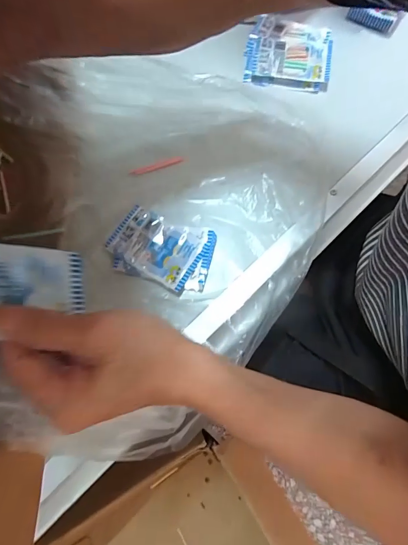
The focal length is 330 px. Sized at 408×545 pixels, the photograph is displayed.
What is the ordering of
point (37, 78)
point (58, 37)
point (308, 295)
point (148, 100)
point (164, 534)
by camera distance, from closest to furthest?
point (58, 37)
point (37, 78)
point (148, 100)
point (308, 295)
point (164, 534)

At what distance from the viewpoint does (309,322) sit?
0.45 m

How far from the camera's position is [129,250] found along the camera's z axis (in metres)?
0.37

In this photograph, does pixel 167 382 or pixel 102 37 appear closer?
pixel 167 382

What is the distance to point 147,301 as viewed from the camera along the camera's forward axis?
0.35 m

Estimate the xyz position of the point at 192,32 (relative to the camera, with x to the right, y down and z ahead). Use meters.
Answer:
(-0.009, -0.201, 0.268)

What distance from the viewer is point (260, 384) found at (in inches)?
9.41

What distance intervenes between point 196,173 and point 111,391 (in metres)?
0.29

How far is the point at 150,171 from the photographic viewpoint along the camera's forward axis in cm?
40.8

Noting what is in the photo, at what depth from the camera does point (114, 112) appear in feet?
1.24

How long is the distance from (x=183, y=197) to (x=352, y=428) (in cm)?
28.7

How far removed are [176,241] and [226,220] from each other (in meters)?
0.06

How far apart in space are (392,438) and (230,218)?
0.25 meters

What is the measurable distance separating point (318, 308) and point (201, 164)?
25.3 cm

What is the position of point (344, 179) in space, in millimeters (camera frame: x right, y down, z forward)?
(173, -116, 404)

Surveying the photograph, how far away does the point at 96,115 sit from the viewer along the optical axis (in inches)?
14.74

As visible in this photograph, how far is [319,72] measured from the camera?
1.446 feet

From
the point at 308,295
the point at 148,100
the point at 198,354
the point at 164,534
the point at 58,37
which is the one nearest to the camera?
the point at 198,354

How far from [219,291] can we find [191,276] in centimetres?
3.5

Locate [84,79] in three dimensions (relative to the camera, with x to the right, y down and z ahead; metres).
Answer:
(-0.129, -0.208, 0.345)

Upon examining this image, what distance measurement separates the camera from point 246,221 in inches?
15.09

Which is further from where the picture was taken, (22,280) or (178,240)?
(178,240)

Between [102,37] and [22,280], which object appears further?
[102,37]
